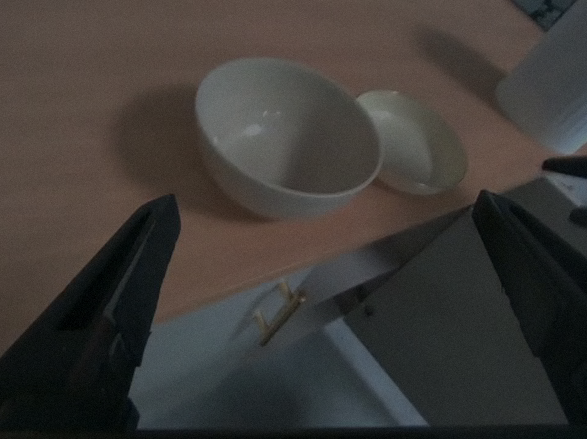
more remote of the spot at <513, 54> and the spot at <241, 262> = spot at <513, 54>
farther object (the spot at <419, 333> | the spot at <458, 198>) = spot at <419, 333>
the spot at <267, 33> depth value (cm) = 50.6
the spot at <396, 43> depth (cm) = 63.4
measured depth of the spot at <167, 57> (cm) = 40.2
